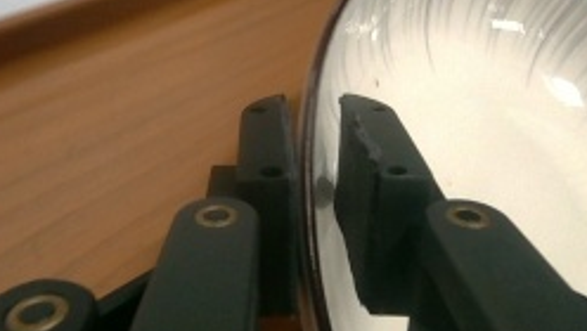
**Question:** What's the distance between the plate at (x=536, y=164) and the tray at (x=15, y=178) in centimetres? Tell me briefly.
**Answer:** Approximately 16.5 cm.

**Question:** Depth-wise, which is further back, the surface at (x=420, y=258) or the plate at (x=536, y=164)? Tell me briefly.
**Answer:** Farther: the plate at (x=536, y=164)

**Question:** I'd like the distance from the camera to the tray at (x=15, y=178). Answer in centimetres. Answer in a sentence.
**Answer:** It's roughly 10.5 cm from the lens.

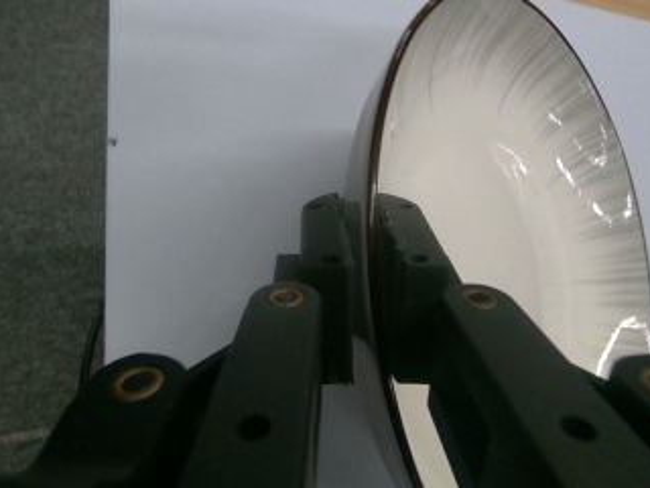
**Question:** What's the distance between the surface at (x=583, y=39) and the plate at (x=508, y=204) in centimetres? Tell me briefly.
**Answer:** Approximately 15.6 cm.

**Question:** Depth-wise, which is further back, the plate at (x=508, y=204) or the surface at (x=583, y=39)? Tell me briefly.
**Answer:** Farther: the surface at (x=583, y=39)

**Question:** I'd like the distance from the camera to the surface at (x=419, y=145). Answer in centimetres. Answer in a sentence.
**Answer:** It's roughly 17.5 cm from the lens.

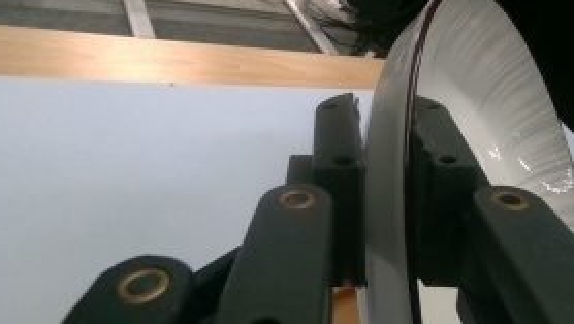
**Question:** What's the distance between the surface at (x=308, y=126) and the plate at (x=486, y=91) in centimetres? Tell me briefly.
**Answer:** Approximately 25.6 cm.

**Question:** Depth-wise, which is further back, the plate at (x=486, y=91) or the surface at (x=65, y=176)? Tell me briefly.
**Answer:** Farther: the surface at (x=65, y=176)

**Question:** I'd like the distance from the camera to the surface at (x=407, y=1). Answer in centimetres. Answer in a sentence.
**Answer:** It's roughly 180.2 cm from the lens.

